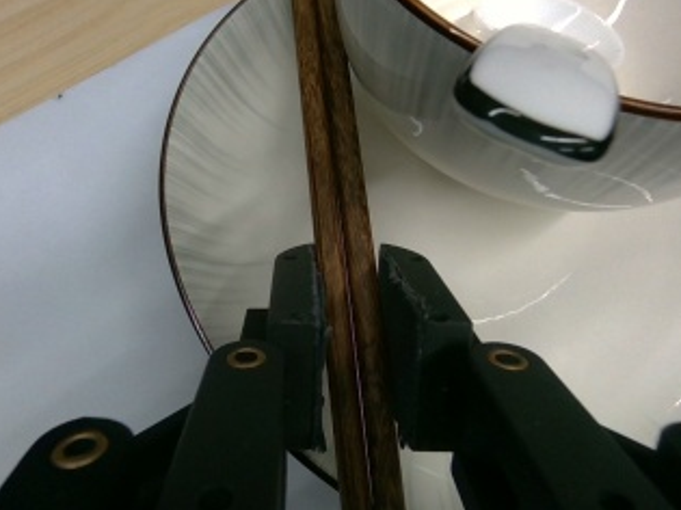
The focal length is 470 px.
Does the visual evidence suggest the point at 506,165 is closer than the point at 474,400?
No

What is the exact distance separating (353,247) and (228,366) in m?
0.040

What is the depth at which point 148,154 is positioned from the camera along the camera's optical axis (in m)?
0.148

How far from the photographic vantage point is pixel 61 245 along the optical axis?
13.4cm

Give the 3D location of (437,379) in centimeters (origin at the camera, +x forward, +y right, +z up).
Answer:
(7.4, 1.5, -1.9)

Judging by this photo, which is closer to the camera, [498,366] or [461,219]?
[498,366]

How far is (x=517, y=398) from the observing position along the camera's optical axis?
62 mm

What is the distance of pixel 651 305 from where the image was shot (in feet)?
0.448

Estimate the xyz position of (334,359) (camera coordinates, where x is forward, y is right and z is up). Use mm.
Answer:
(85, -1, -19)

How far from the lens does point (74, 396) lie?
0.119 meters

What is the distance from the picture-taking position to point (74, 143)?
0.483 ft

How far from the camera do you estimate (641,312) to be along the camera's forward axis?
0.136 m

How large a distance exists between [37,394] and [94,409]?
0.016 metres

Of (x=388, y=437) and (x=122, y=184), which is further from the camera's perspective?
(x=122, y=184)

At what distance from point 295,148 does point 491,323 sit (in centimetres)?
7.8

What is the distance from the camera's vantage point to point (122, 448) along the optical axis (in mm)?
54

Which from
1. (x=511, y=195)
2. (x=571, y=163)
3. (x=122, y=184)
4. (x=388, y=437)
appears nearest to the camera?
(x=571, y=163)

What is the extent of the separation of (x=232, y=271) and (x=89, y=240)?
5.2 centimetres

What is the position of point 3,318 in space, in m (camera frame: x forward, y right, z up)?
(0.125, -0.095, -0.018)

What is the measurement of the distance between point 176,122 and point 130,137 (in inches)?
1.73

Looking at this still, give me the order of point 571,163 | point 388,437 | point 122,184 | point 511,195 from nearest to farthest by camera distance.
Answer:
point 571,163 < point 388,437 < point 511,195 < point 122,184

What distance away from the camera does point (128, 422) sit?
0.118m

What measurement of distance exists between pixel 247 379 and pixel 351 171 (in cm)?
5.4
